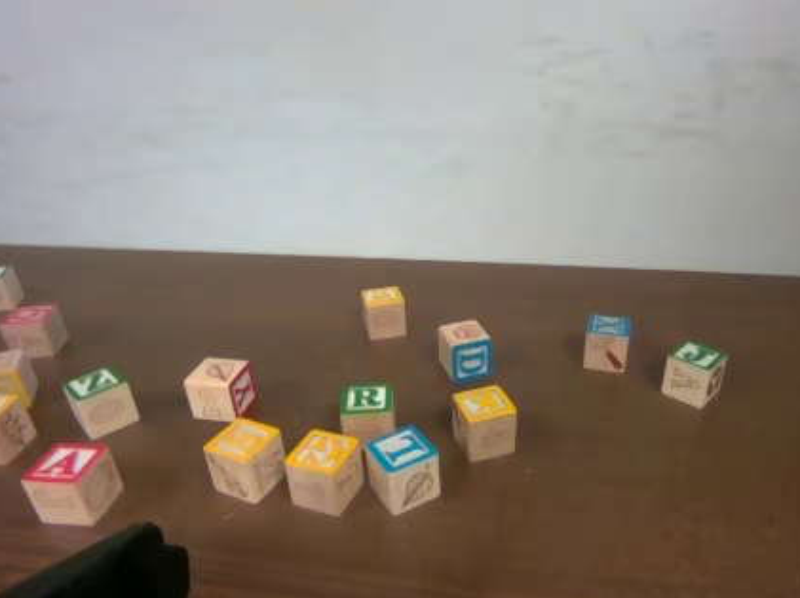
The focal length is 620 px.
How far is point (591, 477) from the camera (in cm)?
36.4
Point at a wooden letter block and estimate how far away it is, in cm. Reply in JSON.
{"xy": [73, 481], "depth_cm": 31.6}
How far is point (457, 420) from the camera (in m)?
0.38
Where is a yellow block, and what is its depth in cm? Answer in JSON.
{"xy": [322, 450], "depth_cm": 33.4}
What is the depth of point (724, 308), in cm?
56.1
